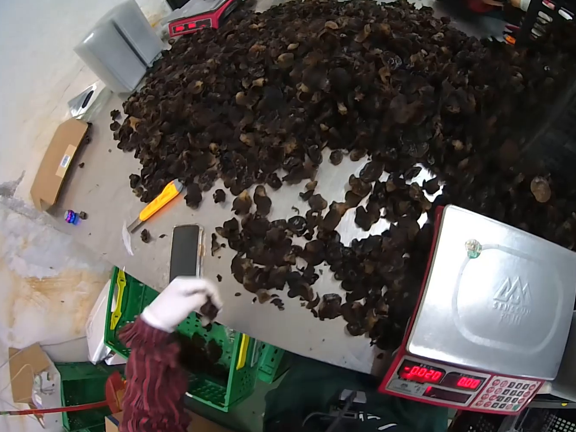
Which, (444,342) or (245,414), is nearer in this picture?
(444,342)

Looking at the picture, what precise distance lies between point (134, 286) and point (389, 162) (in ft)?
3.49

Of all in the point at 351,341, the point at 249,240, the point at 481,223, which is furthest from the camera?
the point at 249,240

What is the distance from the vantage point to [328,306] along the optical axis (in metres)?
0.43

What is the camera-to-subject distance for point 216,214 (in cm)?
55.6

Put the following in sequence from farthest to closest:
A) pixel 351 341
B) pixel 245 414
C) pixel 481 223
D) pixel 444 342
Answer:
pixel 245 414
pixel 351 341
pixel 481 223
pixel 444 342

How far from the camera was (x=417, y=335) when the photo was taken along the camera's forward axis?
11.37 inches

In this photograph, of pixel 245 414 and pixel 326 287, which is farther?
pixel 245 414

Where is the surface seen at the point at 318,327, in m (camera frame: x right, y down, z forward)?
(0.049, 0.193, 0.426)

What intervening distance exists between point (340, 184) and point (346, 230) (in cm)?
9.6

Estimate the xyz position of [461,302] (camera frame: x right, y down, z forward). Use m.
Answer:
(0.233, 0.117, 0.287)

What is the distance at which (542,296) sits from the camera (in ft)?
0.80

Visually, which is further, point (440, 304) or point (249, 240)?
point (249, 240)

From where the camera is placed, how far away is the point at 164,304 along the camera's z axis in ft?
1.08

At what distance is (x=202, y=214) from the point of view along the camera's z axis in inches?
22.25

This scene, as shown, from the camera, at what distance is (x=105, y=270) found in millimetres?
1422

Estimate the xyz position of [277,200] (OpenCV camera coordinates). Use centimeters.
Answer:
(-2.2, -3.2, 53.6)

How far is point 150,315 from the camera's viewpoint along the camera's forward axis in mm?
316

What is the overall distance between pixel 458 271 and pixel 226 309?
1.357 feet

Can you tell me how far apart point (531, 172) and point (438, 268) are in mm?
306

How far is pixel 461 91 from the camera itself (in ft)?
1.20

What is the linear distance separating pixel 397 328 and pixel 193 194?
50.0 centimetres

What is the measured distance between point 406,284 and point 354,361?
0.535 feet
